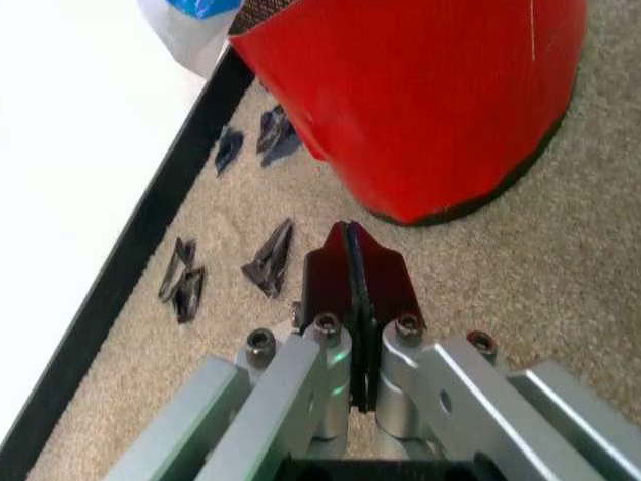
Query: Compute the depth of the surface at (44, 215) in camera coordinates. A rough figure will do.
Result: 0.39m
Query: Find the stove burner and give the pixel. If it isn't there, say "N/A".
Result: N/A
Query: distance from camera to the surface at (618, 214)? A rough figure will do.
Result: 0.18m
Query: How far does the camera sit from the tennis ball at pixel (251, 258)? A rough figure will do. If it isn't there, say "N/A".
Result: N/A
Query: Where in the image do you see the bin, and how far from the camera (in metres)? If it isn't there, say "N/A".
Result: (422, 97), 0.16m
